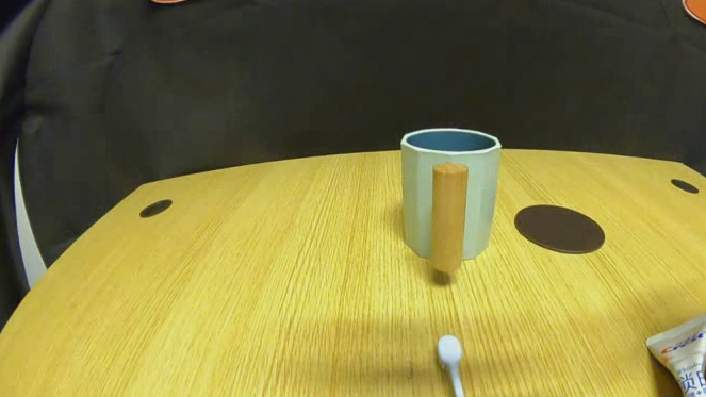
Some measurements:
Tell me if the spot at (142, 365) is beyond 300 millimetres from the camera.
nope

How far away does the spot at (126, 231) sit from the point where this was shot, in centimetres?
39.2

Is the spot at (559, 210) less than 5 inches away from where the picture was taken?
nope

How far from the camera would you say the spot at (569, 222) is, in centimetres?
27.0

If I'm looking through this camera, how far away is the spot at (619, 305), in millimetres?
168

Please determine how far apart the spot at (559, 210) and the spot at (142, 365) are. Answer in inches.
15.5

